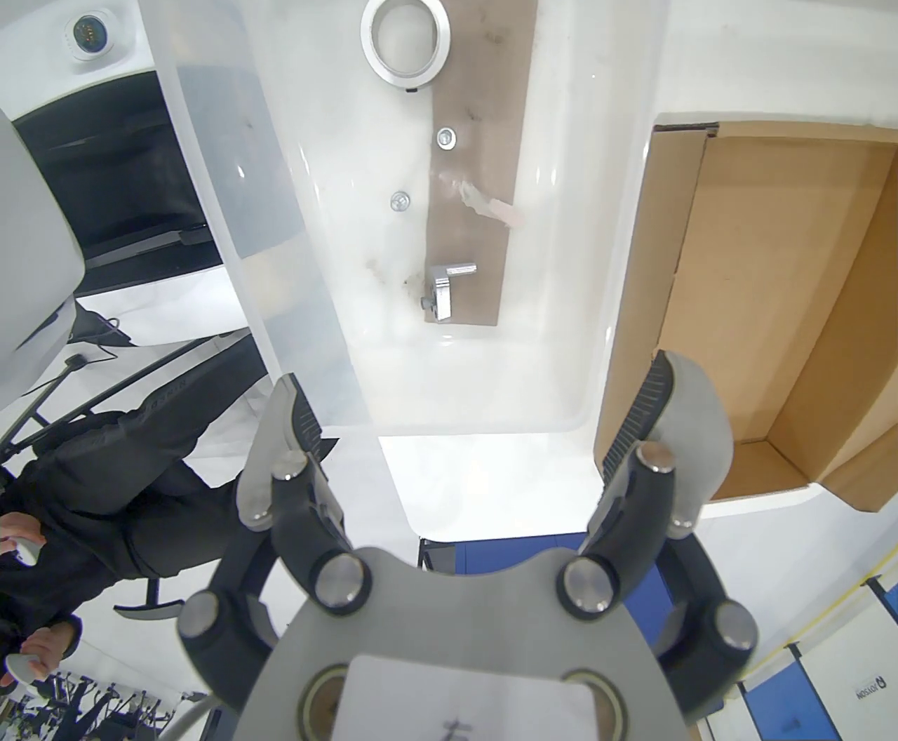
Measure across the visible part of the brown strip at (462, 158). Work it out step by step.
Real size ≈ 5.9 cm
Endpoints: (430, 154), (518, 165)
Size in pixels = √((518 - 430)² + (165 - 154)²) = 89 px
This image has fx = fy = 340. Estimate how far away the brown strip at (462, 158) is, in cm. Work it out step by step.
Distance from the camera = focal length · real size / size in pixels = 340 · 5.9 / 89 = 22.5 cm
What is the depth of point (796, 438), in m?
0.342
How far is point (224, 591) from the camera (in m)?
0.069
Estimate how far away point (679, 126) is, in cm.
19.8
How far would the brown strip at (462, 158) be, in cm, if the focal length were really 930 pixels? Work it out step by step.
Distance from the camera = focal length · real size / size in pixels = 930 · 5.9 / 89 = 61.7 cm
